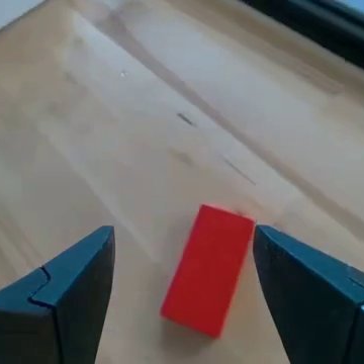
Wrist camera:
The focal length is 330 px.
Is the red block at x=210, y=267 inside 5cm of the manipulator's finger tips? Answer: No.
